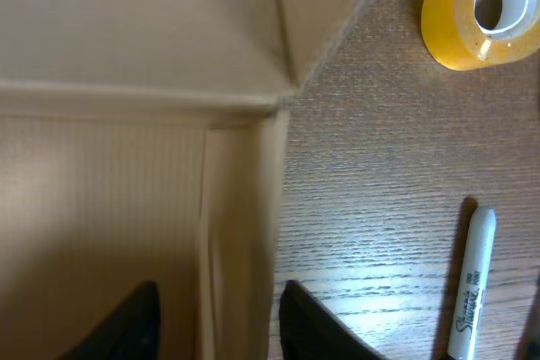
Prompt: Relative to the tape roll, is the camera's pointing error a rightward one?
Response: no

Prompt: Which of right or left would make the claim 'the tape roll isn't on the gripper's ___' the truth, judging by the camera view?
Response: left

